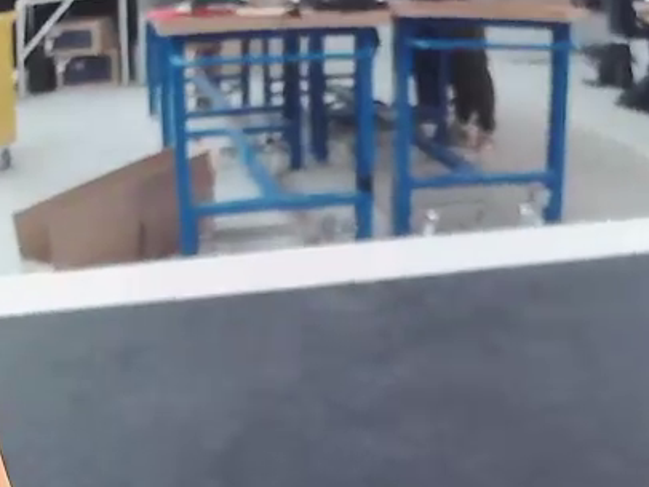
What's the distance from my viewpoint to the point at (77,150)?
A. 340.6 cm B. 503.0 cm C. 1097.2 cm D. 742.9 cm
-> B.
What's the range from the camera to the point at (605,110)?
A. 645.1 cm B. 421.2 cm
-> A.
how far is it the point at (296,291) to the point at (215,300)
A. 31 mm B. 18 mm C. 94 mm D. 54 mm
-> C.
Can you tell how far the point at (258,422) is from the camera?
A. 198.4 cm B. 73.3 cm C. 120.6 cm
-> B.
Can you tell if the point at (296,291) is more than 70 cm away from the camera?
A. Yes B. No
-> A.
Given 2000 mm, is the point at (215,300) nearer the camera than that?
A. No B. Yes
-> B.
